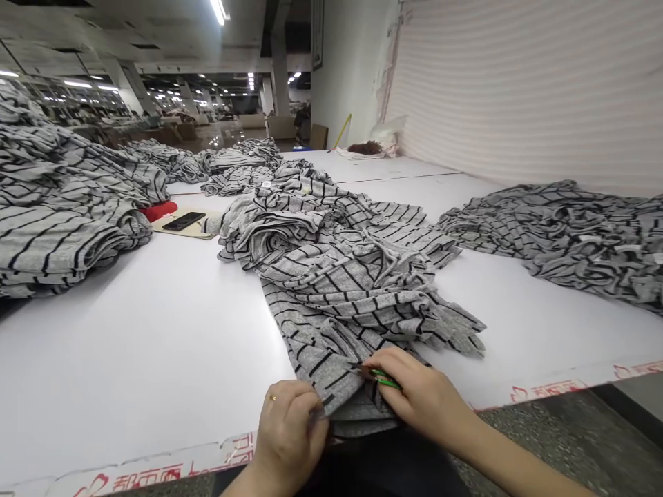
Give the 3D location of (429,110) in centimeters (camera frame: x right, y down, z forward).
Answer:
(64.1, -123.0, 155.2)

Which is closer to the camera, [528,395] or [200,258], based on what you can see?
[528,395]

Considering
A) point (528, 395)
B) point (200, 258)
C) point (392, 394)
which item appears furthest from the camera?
point (200, 258)

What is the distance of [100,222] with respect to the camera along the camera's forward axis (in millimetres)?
459

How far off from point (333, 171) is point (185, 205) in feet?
3.422

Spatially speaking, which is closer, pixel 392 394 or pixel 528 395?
pixel 392 394

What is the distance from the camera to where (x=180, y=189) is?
3.623ft

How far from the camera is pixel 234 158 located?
1.165 meters

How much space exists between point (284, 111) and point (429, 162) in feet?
29.139

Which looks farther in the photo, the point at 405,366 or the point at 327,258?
the point at 327,258

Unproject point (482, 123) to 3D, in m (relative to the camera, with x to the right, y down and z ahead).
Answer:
(0.831, -0.932, 1.338)

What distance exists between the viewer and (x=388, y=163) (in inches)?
68.90

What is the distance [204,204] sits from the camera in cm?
91.0

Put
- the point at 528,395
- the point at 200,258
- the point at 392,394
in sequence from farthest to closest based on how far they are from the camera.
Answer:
the point at 200,258
the point at 528,395
the point at 392,394

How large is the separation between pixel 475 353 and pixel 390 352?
20.0 centimetres

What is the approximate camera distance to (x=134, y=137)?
685.9cm

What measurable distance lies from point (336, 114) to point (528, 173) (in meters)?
2.482

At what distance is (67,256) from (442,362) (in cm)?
78.6

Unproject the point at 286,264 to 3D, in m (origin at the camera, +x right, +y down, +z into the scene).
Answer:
(-0.095, 0.045, 0.426)

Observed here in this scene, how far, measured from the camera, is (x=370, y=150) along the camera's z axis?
1808 mm

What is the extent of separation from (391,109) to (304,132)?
6.246 m

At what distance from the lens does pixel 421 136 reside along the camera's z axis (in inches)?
66.51

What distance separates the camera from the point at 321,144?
3.114m
